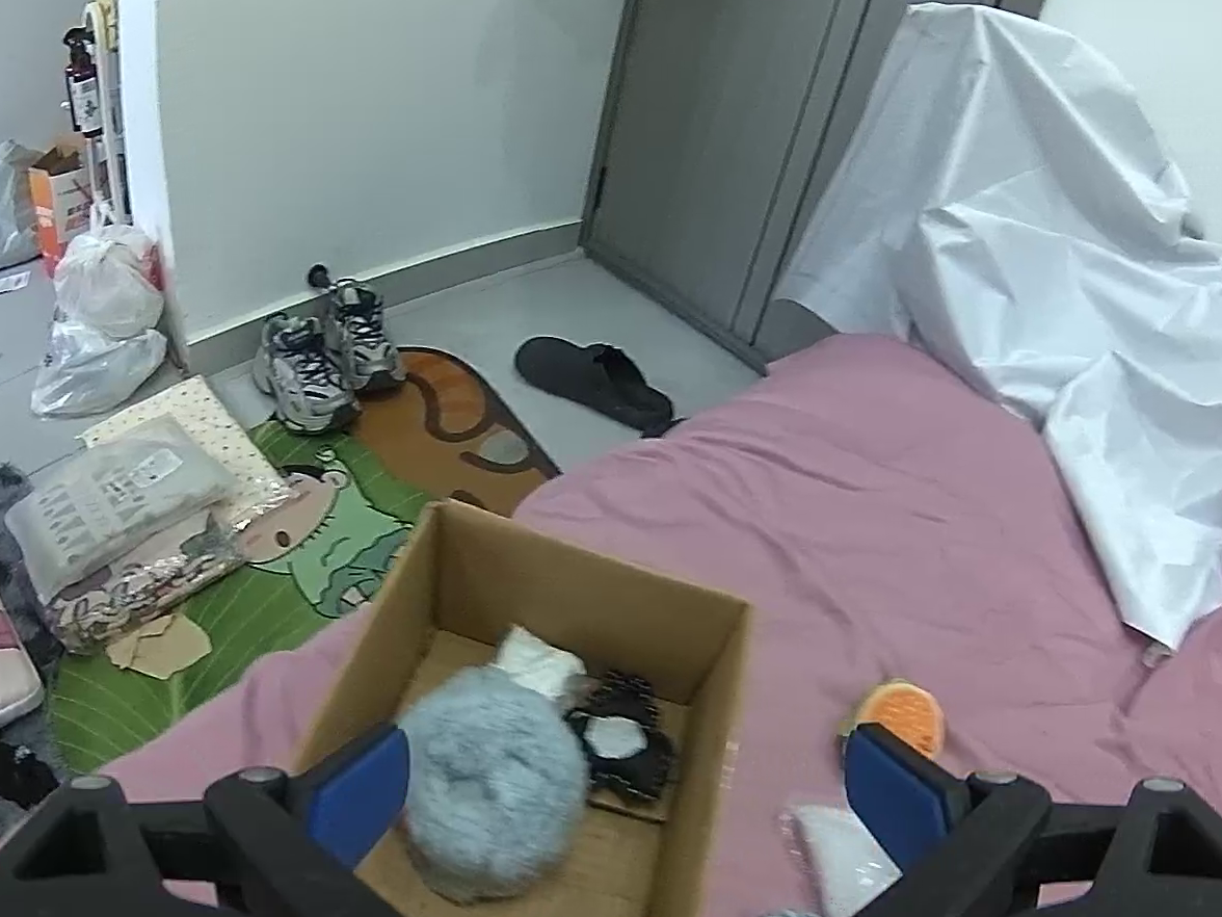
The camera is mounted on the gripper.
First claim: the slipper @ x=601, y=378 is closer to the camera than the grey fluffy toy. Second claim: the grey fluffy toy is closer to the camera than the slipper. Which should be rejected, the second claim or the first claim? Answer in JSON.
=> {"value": "the first claim"}
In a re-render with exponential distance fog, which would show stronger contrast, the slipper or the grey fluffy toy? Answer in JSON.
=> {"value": "the grey fluffy toy"}
